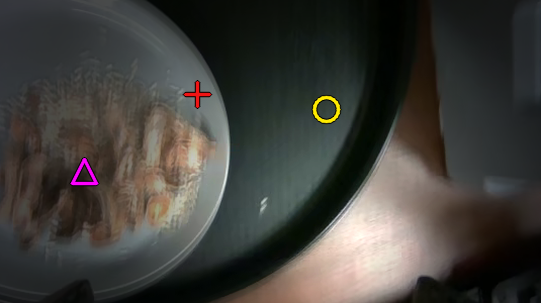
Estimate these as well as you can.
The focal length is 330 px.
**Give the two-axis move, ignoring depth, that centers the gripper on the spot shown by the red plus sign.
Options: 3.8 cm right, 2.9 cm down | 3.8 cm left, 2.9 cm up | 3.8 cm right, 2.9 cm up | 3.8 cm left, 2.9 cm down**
3.8 cm left, 2.9 cm up

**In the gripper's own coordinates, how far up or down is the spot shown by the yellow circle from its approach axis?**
1.4 cm up

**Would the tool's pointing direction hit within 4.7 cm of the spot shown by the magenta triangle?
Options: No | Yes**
No

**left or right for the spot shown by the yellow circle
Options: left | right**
right

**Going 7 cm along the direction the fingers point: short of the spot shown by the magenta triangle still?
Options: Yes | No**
Yes

